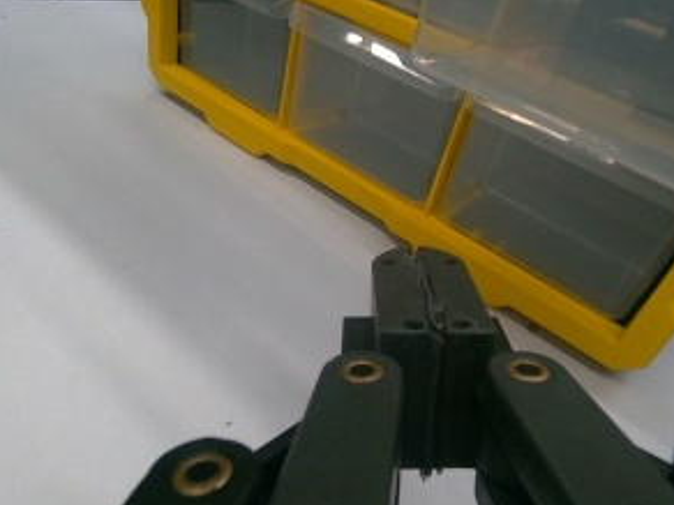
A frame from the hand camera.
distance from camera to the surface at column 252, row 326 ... 0.230 metres
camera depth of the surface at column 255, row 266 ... 0.263 metres
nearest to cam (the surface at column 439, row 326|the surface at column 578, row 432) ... the surface at column 578, row 432
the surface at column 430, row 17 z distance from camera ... 0.245 metres
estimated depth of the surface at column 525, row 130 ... 0.225 metres
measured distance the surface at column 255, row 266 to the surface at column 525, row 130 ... 0.148 metres
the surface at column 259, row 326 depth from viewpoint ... 0.231 metres
